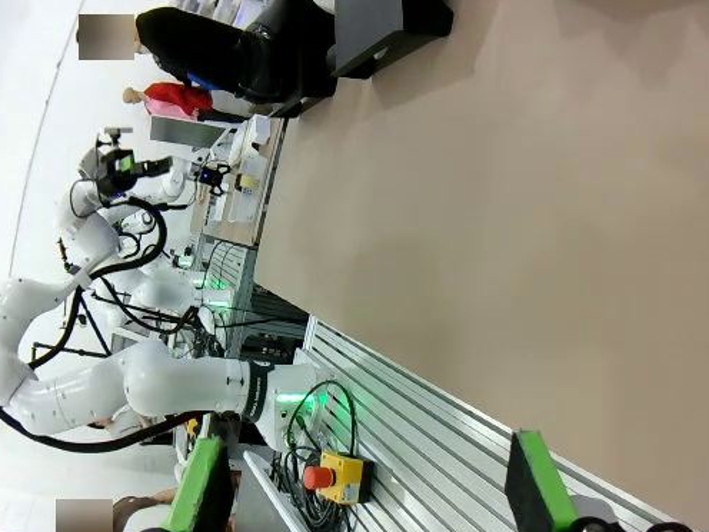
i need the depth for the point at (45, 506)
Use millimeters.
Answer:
2942 millimeters
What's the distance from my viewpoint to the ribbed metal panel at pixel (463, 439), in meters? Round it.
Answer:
0.62 meters
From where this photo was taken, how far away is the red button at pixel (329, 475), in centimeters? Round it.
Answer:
77 centimeters
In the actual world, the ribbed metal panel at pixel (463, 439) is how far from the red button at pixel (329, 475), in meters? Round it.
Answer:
0.26 meters
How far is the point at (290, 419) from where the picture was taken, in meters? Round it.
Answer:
1.01 meters
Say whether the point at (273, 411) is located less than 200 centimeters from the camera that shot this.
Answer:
yes
